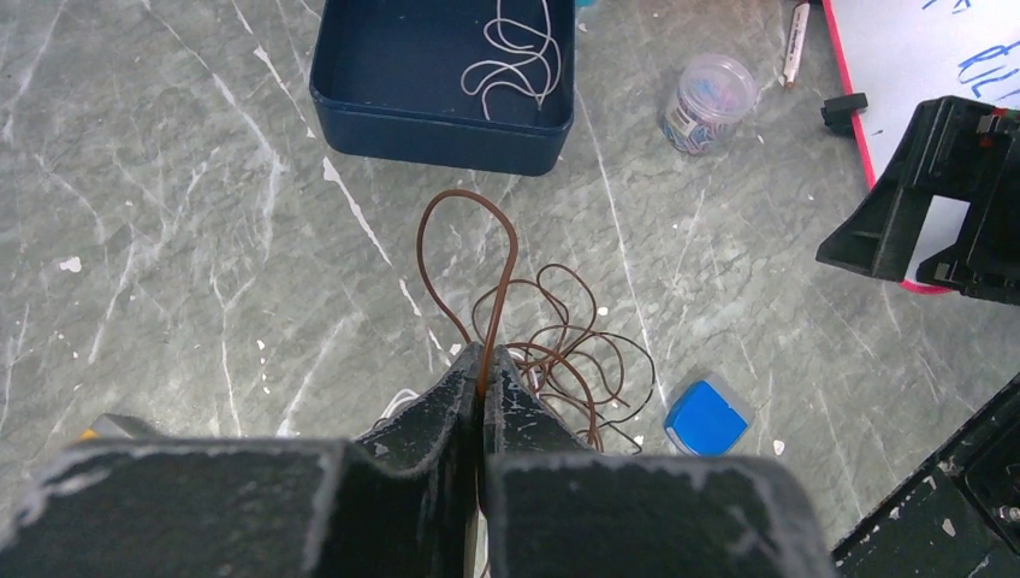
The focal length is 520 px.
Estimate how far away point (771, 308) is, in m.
0.407
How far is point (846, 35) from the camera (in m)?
0.460
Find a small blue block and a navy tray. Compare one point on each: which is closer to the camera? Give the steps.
Small blue block: pixel (706, 424), depth ~ 34.9 cm
Navy tray: pixel (398, 47), depth ~ 42.9 cm
Comparison: 34.9 < 42.9
Closer to the camera: small blue block
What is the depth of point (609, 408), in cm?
36.4
